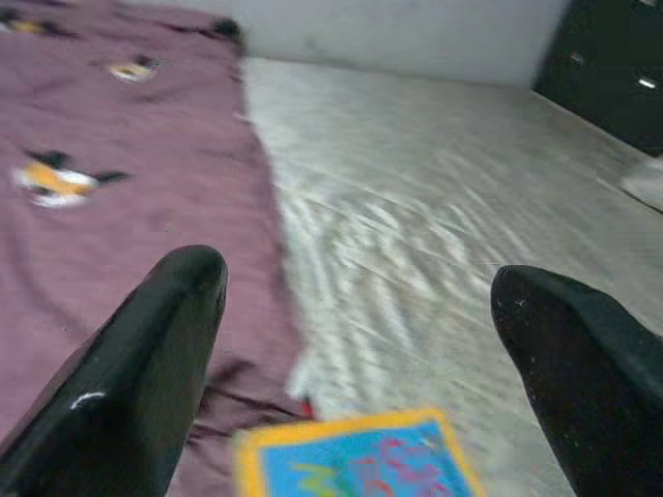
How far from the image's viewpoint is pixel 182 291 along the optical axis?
76 mm

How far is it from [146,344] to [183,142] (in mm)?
695

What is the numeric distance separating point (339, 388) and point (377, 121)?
75.9 cm

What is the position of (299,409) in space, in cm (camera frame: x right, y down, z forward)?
(-2.9, 13.3, 34.4)

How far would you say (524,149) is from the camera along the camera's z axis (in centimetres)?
106.1

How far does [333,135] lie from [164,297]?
0.855m

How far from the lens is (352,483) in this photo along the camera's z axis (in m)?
0.308

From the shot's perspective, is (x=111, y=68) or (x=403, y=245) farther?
(x=111, y=68)

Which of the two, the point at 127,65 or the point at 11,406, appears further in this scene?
the point at 127,65

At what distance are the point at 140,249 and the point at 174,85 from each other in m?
0.532

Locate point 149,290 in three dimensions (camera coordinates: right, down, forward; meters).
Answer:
(-0.033, 0.008, 0.075)

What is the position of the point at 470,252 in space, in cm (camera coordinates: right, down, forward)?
(20.5, 0.6, 63.1)

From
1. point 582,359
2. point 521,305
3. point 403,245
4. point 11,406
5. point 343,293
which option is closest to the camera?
point 582,359

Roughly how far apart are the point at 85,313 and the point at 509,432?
41.7cm

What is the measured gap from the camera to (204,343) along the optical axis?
8.7 cm

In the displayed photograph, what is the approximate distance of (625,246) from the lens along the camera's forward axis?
0.742 m

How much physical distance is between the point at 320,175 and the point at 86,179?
1.176 feet

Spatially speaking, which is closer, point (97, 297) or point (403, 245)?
point (97, 297)

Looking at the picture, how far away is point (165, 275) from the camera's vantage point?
8.1 cm

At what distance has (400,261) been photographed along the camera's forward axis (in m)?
0.581

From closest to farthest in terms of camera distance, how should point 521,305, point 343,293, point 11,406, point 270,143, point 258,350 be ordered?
point 521,305
point 11,406
point 258,350
point 343,293
point 270,143

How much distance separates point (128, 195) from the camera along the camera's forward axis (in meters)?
0.551

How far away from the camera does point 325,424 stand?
334 millimetres
